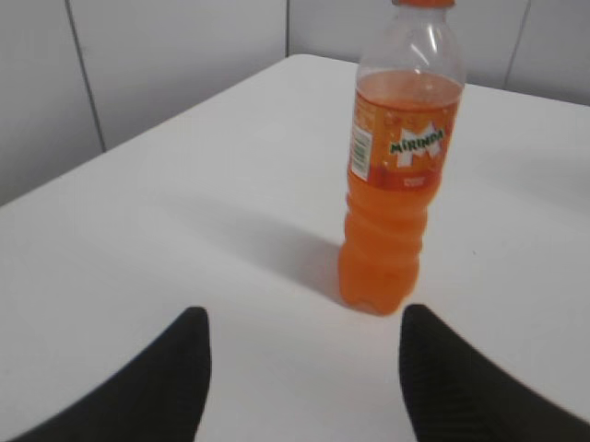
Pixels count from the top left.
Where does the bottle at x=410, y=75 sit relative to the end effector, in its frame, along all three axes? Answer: Right 5.9 centimeters / up 5.3 centimeters / forward 15.7 centimeters
